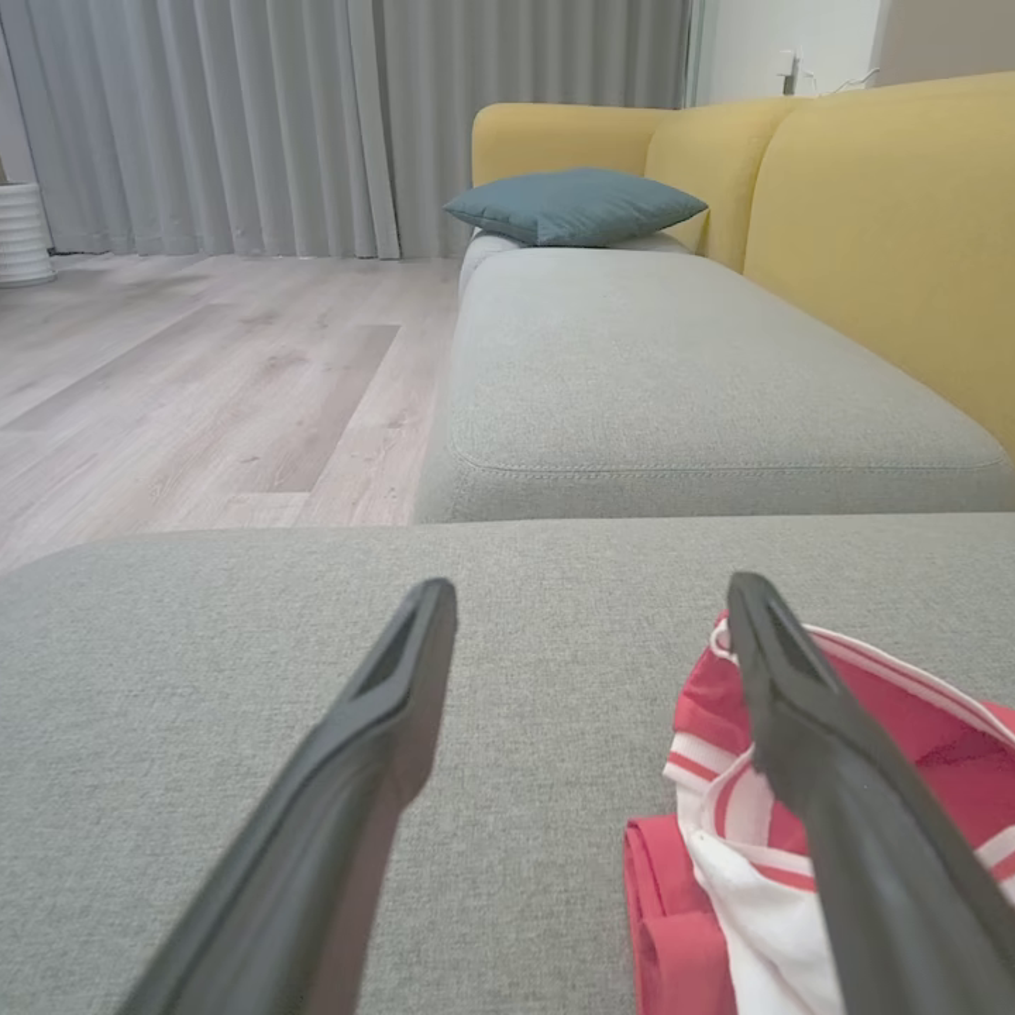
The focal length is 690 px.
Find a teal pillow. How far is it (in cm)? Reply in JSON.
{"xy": [584, 206], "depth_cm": 155.6}
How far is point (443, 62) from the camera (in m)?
3.102
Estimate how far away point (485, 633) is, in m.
0.310
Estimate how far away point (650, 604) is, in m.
0.332
